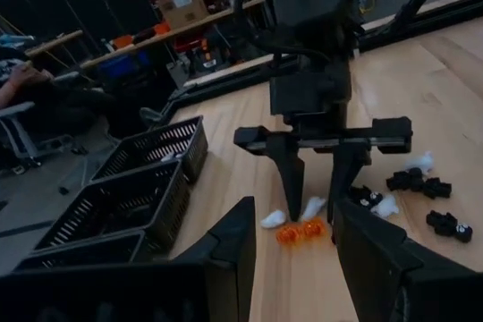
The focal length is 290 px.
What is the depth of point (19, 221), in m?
2.261
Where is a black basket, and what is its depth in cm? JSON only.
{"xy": [175, 139], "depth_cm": 46.5}
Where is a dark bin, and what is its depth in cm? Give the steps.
Position in the image: (122, 249)
Edge pixels: (36, 253), (160, 245)
Apparent size = sqrt((160 - 36)^2 + (253 - 245)^2) = 124 px
Actual size ≈ 12.6 cm
Distance = focal length * actual size / apparent size = 290 * 12.6 / 124 = 29.5 cm
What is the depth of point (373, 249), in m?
0.075
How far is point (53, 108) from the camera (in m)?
2.015
